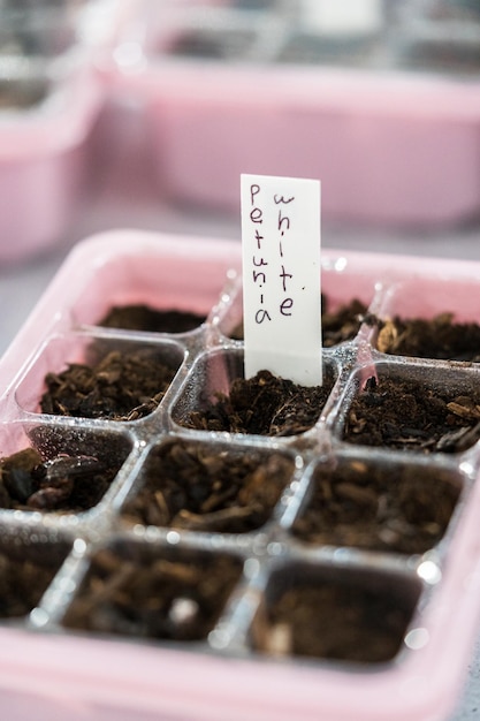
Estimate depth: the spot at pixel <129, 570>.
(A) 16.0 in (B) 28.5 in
(A)
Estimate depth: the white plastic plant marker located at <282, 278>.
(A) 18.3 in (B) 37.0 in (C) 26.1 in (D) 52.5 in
(A)
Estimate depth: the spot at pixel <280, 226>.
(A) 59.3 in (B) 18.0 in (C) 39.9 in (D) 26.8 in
(B)
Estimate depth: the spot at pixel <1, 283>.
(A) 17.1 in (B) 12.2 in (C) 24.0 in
(C)
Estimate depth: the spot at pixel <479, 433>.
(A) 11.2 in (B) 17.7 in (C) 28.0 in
(B)
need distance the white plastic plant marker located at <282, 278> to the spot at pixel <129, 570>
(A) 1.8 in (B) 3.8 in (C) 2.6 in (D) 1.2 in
(B)
